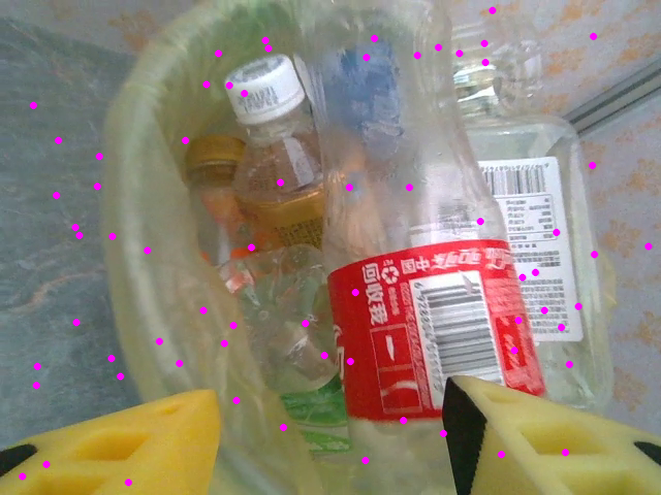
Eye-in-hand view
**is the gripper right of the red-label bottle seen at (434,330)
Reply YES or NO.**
NO

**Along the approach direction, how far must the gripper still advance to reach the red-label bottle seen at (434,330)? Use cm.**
3.1 centimetres

